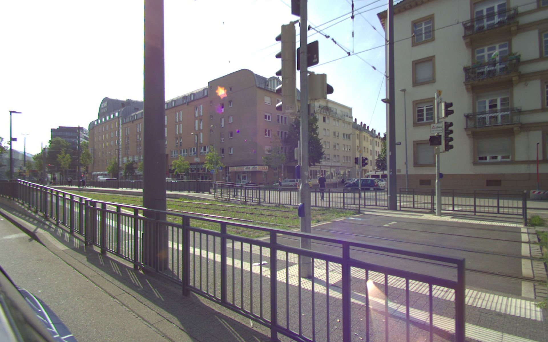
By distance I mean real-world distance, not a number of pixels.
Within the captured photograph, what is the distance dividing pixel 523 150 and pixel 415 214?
13782mm

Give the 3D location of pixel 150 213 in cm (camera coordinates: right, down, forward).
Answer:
(-510, 180, 1222)

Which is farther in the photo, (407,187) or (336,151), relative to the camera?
(336,151)

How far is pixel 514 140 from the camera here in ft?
61.1

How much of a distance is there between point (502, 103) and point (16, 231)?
86.5 ft

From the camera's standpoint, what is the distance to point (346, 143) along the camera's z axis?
71.4 meters

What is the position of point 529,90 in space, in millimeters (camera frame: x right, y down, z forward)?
(16544, -4910, 18132)

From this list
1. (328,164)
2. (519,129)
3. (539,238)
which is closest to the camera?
(539,238)

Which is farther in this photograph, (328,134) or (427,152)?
(328,134)

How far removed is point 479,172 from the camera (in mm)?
19895

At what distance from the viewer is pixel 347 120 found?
2828 inches

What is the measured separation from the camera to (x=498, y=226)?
800 centimetres

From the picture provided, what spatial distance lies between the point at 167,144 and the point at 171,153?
2.32 m

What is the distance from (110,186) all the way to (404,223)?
3620 centimetres

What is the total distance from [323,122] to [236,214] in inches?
2162

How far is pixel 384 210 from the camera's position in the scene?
1200 centimetres

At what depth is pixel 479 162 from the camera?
19836 mm

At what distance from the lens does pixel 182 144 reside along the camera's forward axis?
204ft

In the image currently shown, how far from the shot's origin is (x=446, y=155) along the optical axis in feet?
69.6

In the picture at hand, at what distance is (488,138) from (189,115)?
5263 centimetres

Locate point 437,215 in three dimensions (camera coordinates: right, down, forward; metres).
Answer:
(6.05, 1.60, 10.24)

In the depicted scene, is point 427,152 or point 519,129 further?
point 427,152

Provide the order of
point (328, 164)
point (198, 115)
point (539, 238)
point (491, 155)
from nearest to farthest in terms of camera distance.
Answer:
point (539, 238) < point (491, 155) < point (198, 115) < point (328, 164)
